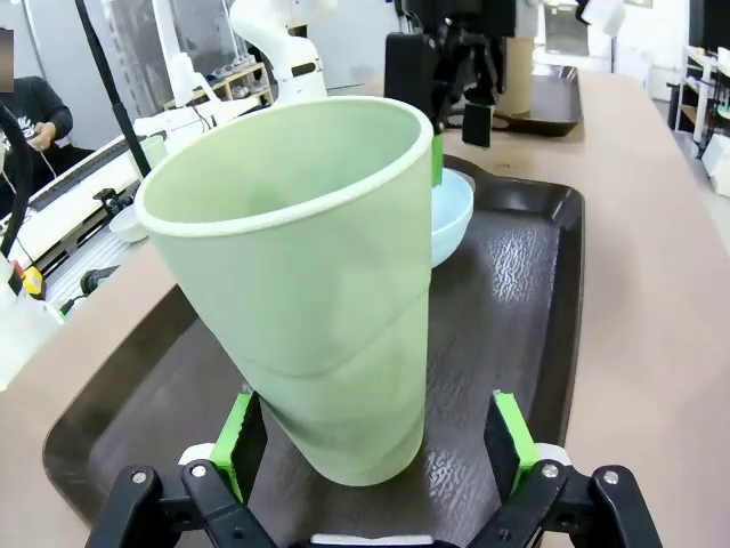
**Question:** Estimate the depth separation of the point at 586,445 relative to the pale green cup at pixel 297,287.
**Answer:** Roughly 0.107 meters

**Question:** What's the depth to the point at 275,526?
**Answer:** Roughly 0.180 meters

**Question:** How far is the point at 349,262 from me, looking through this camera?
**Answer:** Roughly 0.083 meters

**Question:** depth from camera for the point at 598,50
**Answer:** Roughly 3.195 meters

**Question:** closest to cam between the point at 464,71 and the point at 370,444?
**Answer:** The point at 370,444

